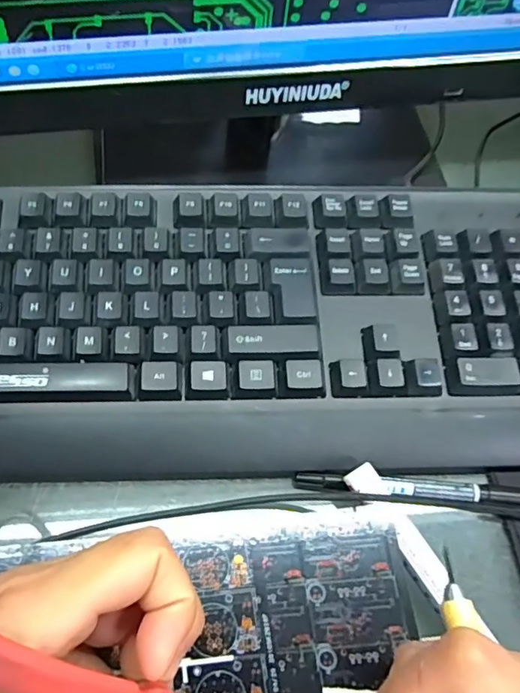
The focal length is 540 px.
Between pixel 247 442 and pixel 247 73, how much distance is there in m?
0.193

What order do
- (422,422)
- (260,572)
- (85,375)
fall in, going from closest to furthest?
(260,572) → (85,375) → (422,422)

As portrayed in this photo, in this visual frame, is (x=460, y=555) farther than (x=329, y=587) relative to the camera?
Yes

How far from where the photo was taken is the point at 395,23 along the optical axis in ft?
0.965

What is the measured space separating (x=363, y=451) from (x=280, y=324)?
0.078 metres

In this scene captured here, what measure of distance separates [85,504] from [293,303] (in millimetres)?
149

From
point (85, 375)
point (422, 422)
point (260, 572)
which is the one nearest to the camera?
point (260, 572)

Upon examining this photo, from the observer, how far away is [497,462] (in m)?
0.294

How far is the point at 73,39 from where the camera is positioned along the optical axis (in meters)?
0.261

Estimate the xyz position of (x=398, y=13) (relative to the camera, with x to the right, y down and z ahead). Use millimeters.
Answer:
(66, -165, 289)

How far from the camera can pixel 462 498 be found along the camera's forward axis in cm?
27.7

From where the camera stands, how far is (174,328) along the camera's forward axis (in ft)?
0.897

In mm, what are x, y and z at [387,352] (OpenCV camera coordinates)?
(63, 5, 284)

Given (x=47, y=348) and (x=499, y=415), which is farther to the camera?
(x=499, y=415)

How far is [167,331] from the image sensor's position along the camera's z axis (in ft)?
0.892

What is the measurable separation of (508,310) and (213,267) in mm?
158

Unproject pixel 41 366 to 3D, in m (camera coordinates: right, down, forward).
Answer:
(-0.110, 0.011, 0.255)

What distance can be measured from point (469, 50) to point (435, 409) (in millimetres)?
197

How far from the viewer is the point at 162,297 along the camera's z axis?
27.8 cm

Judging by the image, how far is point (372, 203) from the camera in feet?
1.042

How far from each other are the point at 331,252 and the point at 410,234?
0.046 m

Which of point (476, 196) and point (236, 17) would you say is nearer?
point (236, 17)

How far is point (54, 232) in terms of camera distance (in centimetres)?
28.3
